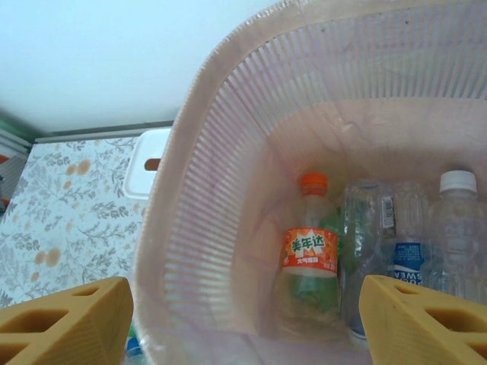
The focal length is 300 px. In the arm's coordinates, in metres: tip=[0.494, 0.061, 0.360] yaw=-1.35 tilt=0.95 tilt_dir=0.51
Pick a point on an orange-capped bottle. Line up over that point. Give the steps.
Orange-capped bottle: pixel (310, 252)
Where the gripper would land: (338, 311)
Error right in the picture: about -0.015 m
Error up in the picture: about 0.056 m
Picture right, in the arm's axes = (cos(yaw), sin(yaw)) = (cos(-1.35), sin(-1.35)) = (0.219, -0.976)
Picture up, in the arm's axes = (-sin(yaw), cos(yaw)) = (0.976, 0.219)
Move = error right * picture right + error up * picture up = -0.015 * (0.219, -0.976) + 0.056 * (0.976, 0.219) = (0.051, 0.027) m
Goal = tip + move = (0.494, 0.061) + (0.051, 0.027) = (0.545, 0.088) m
Distance to move = sqrt(0.051^2 + 0.027^2) = 0.058 m
Lined up to begin with (within 0.02 m)? 0.058 >= 0.02, so no
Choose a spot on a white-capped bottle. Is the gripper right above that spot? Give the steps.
White-capped bottle: pixel (456, 220)
Where the gripper would land: (338, 311)
Error right in the picture: about 0.120 m
Error up in the picture: about 0.074 m
Picture right, in the arm's axes = (cos(yaw), sin(yaw)) = (cos(-1.35), sin(-1.35)) = (0.219, -0.976)
Picture up, in the arm's axes = (-sin(yaw), cos(yaw)) = (0.976, 0.219)
Move = error right * picture right + error up * picture up = 0.120 * (0.219, -0.976) + 0.074 * (0.976, 0.219) = (0.099, -0.101) m
Goal = tip + move = (0.494, 0.061) + (0.099, -0.101) = (0.593, -0.040) m
Distance to move = sqrt(0.099^2 + (-0.101)^2) = 0.141 m
Lined up (within 0.02 m)? 0.141 >= 0.02, so no
